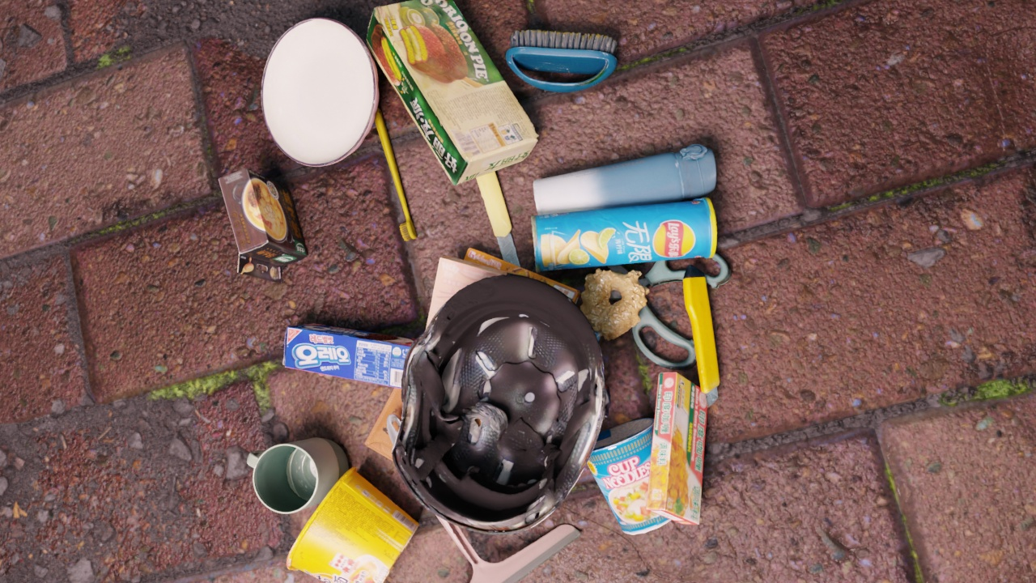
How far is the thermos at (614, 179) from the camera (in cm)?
91.1
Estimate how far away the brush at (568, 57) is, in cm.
94.7
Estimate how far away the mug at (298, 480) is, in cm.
92.9
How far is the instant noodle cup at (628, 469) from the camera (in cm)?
86.5
